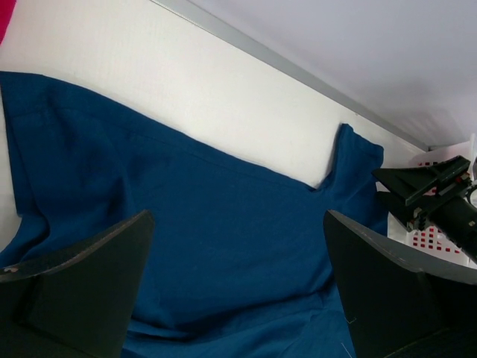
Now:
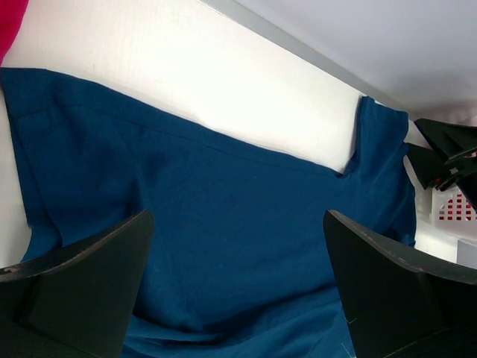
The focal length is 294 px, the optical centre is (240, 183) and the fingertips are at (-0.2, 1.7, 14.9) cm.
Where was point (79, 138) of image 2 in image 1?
[70, 138]
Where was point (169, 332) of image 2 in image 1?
[140, 325]
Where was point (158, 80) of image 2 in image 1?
[144, 89]
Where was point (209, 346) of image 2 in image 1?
[179, 342]
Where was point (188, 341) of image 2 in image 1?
[159, 336]
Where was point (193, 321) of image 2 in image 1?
[165, 317]
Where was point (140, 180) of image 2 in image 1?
[125, 180]
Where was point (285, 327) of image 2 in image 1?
[255, 332]
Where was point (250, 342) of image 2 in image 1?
[219, 343]
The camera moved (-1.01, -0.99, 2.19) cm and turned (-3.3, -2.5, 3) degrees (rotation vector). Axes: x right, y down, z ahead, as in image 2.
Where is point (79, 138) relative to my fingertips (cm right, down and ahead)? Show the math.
In image 1: (70, 138)
Lens distortion: small
With the camera's turn undone = (70, 138) rotated by (3.3, 2.5, -3) degrees = (83, 130)
Disparity in y = 130 − 138 = -8 px, too small to triangulate
Depth by eye ≈ 20.8 cm
Right of the camera ≈ -11.6 cm
Down from the camera ≈ -3.2 cm
From the fingertips = (right, down, depth) − fingertips = (-11.6, -3.2, 20.8) − (-0.2, 1.7, 14.9) = (-11.4, -4.9, 5.9) cm
Is that point where the fingertips would close? no
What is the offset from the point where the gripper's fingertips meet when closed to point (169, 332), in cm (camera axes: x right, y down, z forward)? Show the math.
In image 1: (140, 325)
Lens distortion: small
With the camera's turn undone = (140, 325) rotated by (3.3, 2.5, -3) degrees = (163, 307)
Disparity in y = 307 − 332 = -25 px
Pixels from centre = 307 − 183 = 124 px
Depth = (focal length × move down − pixels from centre × move ahead) / disparity = (294 × (-0.99) − 124 × 2.19) / (-25) = (-291.06 − 271.56) / (-25) = -562.62 / (-25) = 22.5 cm
Right of the camera = (x − centre x) × depth / focal length = (169 − 240) × 22.5 / 294 = -5.4 cm
Down from the camera = (y − centre y) × depth / focal length = (332 − 183) × 22.5 / 294 = 11.4 cm
From the fingertips = (right, down, depth) − fingertips = (-5.4, 11.4, 22.5) − (-0.2, 1.7, 14.9) = (-5.2, 9.7, 7.6) cm
Is that point where the fingertips would close? no
